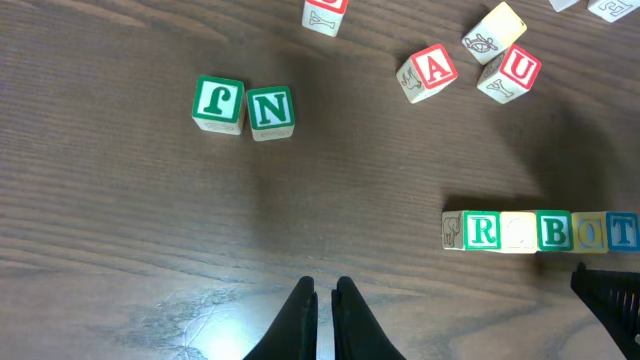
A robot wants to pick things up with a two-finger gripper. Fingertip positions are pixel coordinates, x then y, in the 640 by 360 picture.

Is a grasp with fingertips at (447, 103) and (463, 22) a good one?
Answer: No

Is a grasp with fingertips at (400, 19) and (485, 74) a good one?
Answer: No

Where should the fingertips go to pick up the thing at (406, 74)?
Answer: [[396, 46], [444, 115]]

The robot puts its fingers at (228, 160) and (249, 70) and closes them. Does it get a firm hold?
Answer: Yes

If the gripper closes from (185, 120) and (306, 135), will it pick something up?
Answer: Yes

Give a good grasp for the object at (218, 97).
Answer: [[244, 153], [252, 82]]

